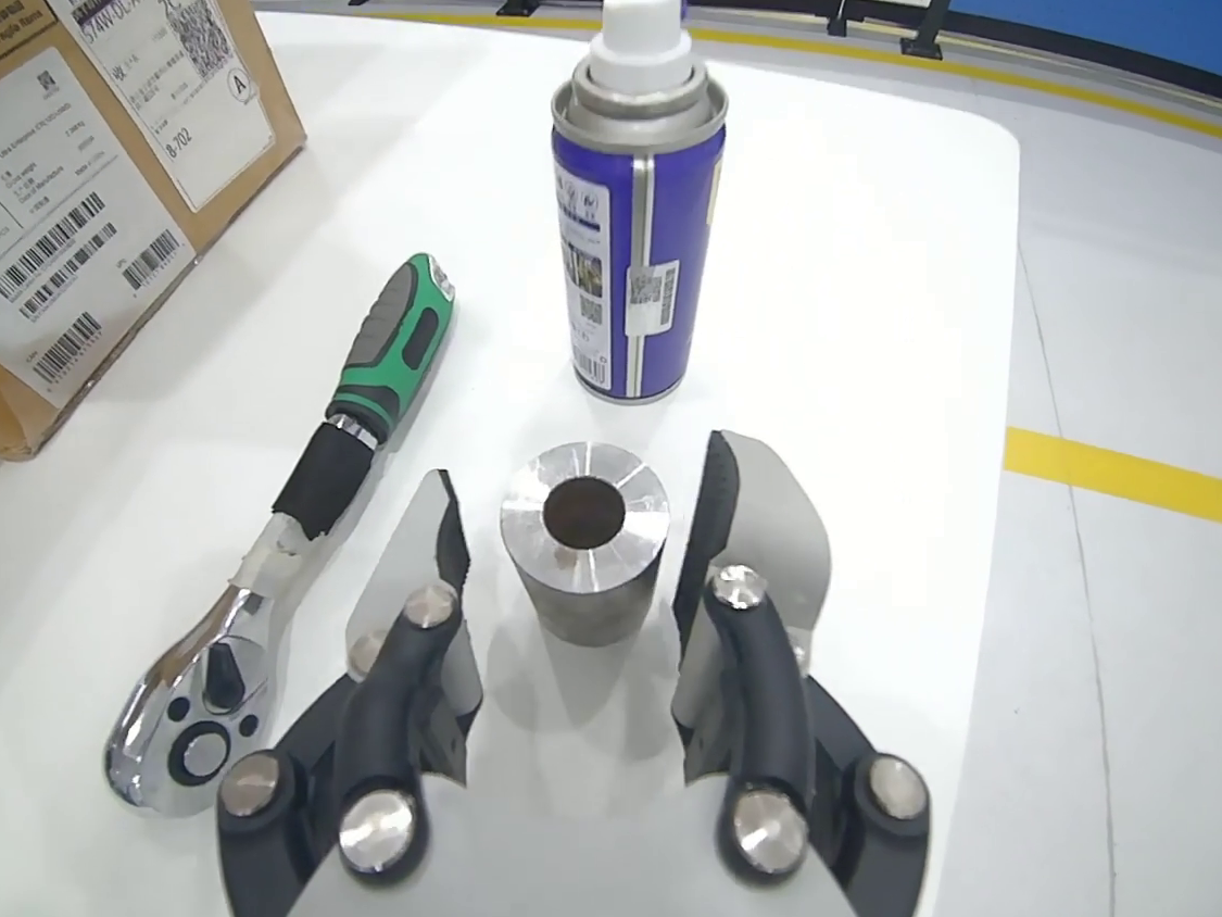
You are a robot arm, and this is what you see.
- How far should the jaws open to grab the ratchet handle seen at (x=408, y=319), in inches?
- 1.0 inches, roughly.
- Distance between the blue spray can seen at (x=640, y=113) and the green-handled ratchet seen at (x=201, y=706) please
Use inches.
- Estimated: 6.9 inches.
